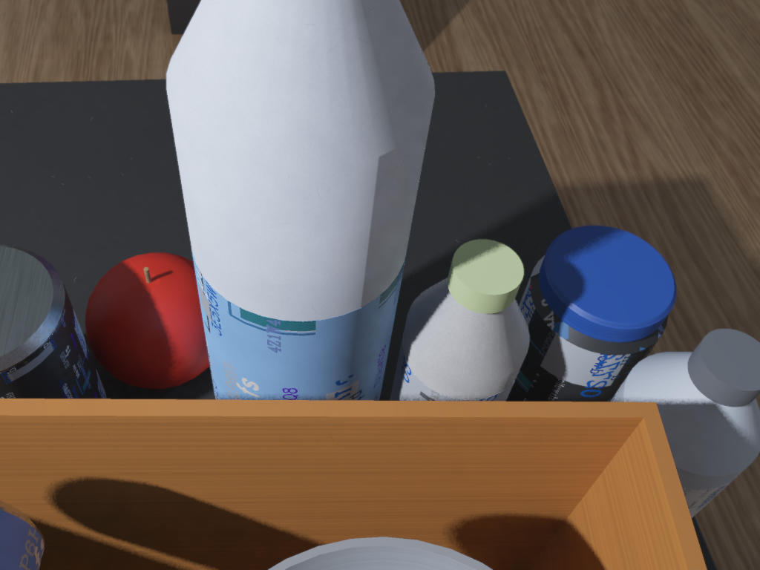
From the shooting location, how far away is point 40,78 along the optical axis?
1589 mm

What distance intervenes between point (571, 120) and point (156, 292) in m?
1.429

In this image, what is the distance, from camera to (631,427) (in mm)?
260

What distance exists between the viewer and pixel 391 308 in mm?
319

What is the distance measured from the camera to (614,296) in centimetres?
36.4

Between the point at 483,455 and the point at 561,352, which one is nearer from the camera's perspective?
the point at 483,455

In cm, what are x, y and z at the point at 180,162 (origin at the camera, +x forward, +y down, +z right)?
(25.4, -4.1, -6.7)

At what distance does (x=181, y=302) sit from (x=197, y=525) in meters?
0.124

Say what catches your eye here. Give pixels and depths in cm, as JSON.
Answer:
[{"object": "bottle", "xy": [465, 330], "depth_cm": 32.4}]

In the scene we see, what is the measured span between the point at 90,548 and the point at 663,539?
235mm

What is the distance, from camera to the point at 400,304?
48.8 centimetres

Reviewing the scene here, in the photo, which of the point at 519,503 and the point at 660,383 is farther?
the point at 660,383

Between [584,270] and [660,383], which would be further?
[584,270]

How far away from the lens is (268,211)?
239 mm

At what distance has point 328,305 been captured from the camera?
27.9cm

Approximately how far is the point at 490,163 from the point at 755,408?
30.4 cm

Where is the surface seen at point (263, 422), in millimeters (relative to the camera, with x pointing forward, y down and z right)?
(245, 45, -38)

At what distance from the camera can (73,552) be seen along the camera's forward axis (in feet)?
1.085
